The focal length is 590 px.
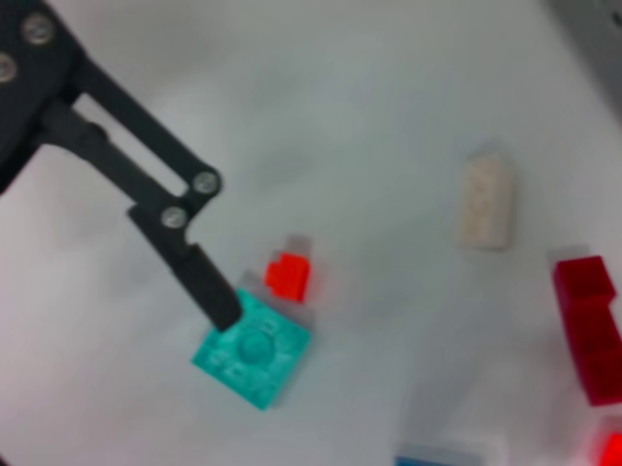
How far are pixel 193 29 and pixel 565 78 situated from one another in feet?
0.488

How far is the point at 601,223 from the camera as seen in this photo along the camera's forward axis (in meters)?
0.216

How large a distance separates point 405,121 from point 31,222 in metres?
0.152

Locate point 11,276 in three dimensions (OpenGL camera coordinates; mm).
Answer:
(-119, -16, -231)

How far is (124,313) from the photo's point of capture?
0.224m

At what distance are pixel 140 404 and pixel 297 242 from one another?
3.25 inches

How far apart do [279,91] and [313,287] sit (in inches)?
3.16

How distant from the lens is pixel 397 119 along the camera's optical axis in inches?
9.05

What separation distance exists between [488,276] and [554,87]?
78 mm

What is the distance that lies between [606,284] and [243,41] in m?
0.165

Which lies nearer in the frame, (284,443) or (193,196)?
(193,196)

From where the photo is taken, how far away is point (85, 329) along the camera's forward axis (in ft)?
0.735

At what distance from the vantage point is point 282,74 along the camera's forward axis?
23.7 centimetres

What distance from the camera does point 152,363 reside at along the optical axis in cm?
21.9

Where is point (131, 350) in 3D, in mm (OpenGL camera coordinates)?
(-69, -43, -221)

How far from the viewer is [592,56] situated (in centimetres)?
21.5

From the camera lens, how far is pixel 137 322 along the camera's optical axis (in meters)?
0.223

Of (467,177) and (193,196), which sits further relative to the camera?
(467,177)

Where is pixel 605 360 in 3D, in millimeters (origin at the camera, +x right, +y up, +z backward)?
(96, -41, -197)

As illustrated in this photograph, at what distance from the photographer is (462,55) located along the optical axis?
233mm
